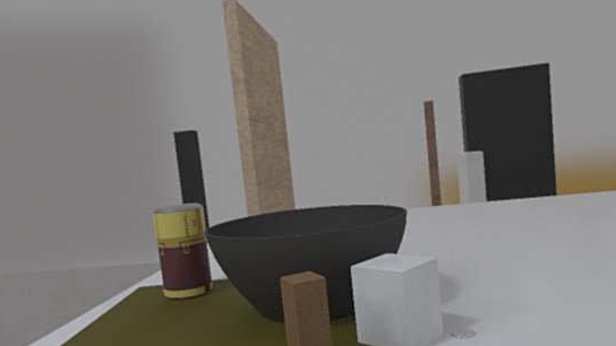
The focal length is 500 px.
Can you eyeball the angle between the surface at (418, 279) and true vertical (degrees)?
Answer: about 0 degrees
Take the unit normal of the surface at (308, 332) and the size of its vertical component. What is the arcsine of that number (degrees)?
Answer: about 0 degrees
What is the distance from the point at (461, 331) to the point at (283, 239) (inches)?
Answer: about 7 inches
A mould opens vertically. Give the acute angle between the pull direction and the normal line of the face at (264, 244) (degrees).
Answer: about 82 degrees
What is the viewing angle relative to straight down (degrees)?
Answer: about 88 degrees
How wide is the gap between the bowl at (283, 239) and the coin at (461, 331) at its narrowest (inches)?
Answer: about 3 inches
